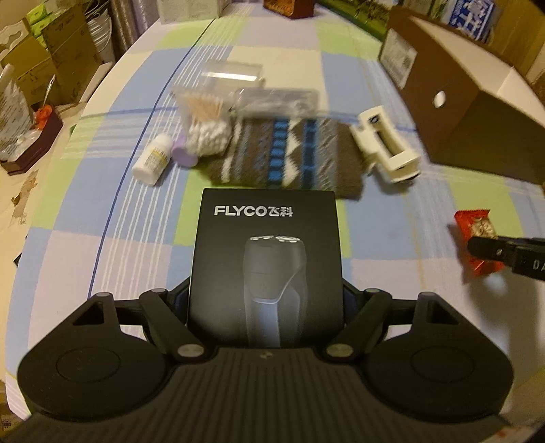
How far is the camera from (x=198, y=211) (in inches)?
8.58

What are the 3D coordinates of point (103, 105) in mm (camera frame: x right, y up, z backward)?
(-237, 161, -286)

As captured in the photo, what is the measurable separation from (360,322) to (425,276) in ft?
0.550

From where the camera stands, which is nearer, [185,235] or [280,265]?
[280,265]

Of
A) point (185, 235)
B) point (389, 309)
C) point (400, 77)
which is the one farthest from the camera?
point (400, 77)

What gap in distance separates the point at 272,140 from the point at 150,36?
409 millimetres

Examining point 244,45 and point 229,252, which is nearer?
point 229,252

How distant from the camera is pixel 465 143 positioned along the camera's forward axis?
0.221 metres

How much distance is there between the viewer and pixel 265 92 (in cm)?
24.1

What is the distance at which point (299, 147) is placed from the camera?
23.1cm

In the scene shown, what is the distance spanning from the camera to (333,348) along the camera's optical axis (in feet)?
0.201

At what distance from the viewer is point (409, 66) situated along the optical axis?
0.881 ft

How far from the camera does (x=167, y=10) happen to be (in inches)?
14.81

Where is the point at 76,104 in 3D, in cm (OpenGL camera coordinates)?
(-73.0, 43.1, -69.5)

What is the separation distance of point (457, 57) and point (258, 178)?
0.866 ft

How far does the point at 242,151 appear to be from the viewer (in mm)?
227

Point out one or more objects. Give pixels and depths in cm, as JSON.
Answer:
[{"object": "black shaver box", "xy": [266, 259], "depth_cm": 12.5}, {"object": "checked tablecloth", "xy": [129, 259], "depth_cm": 19.4}]

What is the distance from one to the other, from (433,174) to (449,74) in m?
0.123
